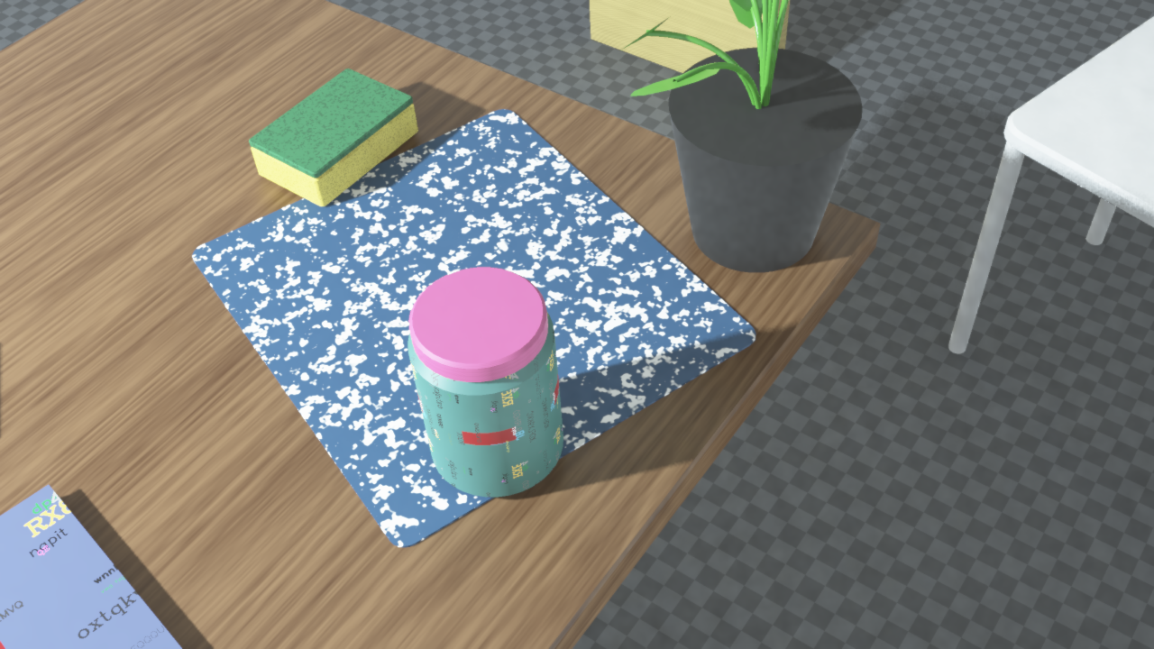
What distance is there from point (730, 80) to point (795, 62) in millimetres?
49

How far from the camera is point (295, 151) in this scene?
891 millimetres

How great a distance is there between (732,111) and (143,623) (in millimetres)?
472

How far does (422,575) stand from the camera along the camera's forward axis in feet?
2.252

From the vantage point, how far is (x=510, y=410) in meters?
0.655

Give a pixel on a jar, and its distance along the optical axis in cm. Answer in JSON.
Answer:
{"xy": [487, 380], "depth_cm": 63.7}

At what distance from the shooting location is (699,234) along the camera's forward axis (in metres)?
0.840

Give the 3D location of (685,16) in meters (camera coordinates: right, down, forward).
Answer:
(0.217, -0.616, 2.389)

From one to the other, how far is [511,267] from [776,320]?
0.624 ft

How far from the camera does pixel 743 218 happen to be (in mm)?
789

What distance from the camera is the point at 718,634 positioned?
64.54 inches

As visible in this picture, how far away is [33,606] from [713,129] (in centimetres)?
49.4

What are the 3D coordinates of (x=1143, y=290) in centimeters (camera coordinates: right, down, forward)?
(96.4, -5.8, 203.2)

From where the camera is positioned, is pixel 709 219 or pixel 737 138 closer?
pixel 737 138

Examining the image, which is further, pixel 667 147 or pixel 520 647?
pixel 667 147

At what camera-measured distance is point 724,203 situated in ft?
2.571

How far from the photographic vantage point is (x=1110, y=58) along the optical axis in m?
1.717
